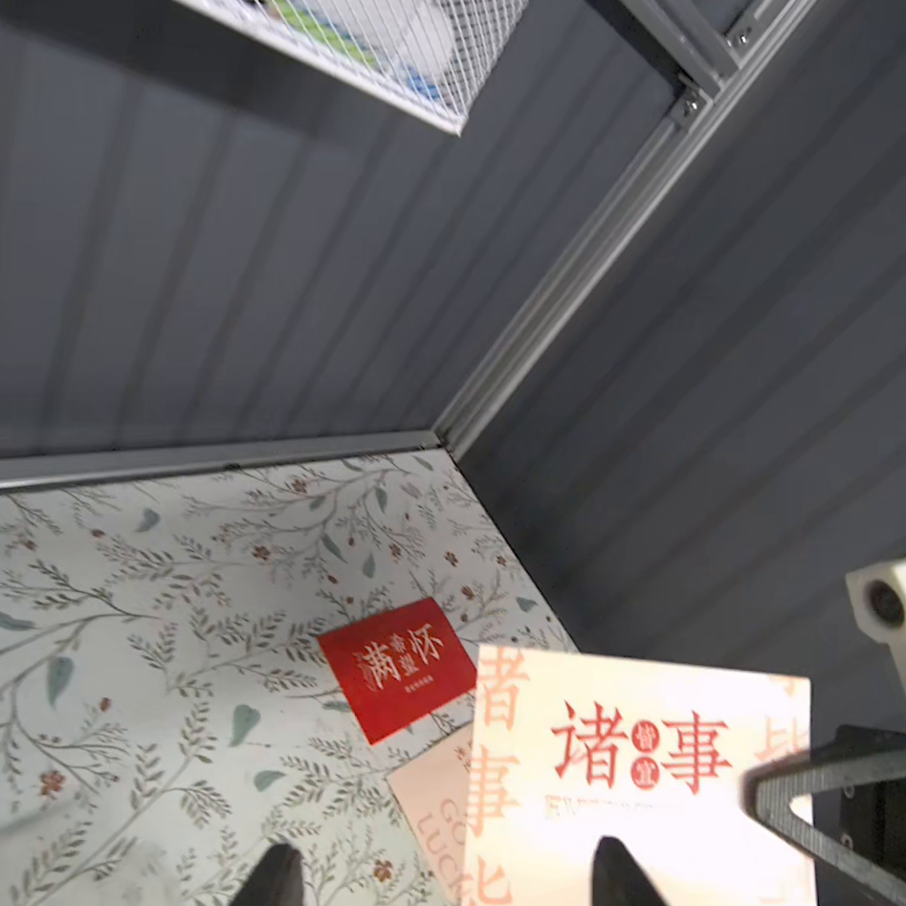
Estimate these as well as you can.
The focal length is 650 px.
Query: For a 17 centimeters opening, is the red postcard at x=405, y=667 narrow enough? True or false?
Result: True.
